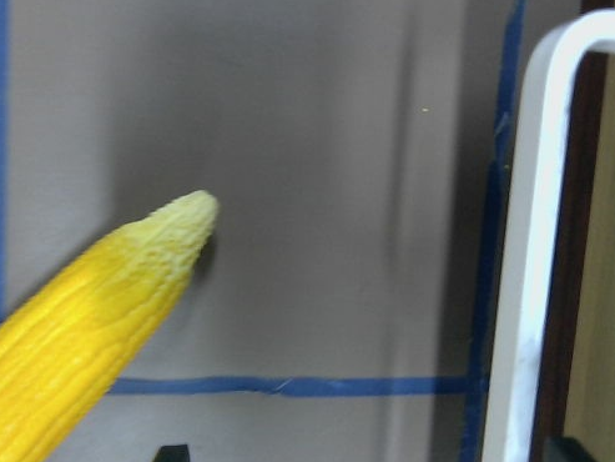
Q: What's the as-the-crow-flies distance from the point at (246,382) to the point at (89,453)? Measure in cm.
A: 8.7 centimetres.
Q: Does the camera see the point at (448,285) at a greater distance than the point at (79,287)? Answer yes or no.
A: Yes.
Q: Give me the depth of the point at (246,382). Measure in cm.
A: 31.0 centimetres.
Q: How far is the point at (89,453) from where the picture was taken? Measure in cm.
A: 29.7 centimetres.
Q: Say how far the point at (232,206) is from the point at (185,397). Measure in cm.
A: 10.4 centimetres.
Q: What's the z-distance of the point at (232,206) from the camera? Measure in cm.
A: 29.7 centimetres.
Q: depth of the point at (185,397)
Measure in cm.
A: 30.4 centimetres.
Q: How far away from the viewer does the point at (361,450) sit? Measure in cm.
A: 32.6 centimetres.
